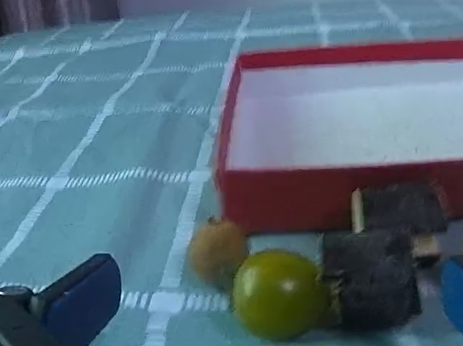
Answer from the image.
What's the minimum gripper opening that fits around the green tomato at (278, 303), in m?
I'd put it at 0.032 metres.
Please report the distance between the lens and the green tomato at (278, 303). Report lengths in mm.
Looks like 168 millimetres.
